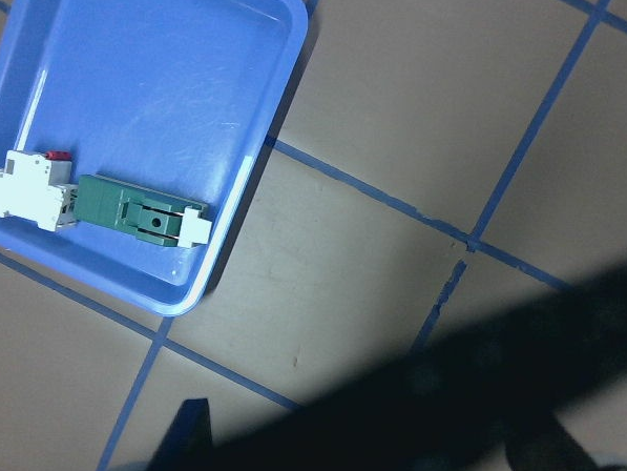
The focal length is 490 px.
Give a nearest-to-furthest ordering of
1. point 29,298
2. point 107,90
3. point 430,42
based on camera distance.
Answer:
point 430,42 → point 107,90 → point 29,298

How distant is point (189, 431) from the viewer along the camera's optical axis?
0.13 m

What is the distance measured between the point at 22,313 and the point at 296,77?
0.38 metres

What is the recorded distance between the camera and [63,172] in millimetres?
482

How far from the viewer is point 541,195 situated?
464mm

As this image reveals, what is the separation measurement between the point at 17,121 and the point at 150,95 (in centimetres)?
14.0

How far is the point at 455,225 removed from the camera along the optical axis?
0.47 metres

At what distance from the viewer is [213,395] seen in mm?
518

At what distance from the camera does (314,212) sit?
19.04 inches

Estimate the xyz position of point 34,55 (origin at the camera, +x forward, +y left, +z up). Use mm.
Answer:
(477, 274, 177)

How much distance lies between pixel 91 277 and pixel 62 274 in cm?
5.4

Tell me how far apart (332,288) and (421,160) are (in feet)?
0.51

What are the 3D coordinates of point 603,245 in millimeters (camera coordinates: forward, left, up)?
(465, -278, -10)

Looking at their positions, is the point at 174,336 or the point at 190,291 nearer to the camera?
the point at 190,291

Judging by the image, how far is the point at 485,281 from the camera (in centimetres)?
47.9

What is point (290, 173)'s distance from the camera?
1.576ft

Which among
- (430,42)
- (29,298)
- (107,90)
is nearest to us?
(430,42)

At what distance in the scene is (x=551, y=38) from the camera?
1.459ft

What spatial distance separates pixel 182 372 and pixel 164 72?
1.010 ft

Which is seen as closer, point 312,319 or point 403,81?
point 403,81

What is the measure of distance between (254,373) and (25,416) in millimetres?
264

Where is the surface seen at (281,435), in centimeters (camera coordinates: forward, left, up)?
(51.8, 3.3, -21.2)
